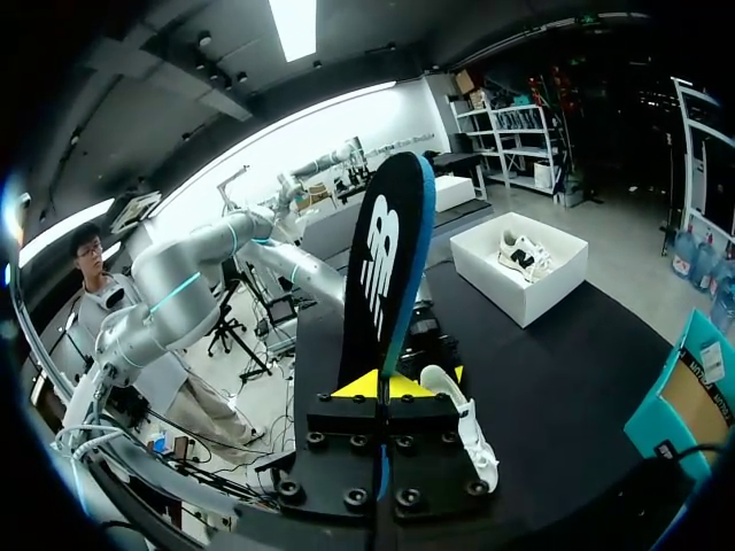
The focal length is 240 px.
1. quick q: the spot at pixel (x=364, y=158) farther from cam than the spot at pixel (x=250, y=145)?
No
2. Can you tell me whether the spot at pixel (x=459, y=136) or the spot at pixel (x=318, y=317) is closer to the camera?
Going with the spot at pixel (x=318, y=317).
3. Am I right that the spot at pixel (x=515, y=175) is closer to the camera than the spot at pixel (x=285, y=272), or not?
No
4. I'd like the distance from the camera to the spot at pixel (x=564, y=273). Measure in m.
Looks like 0.52 m.
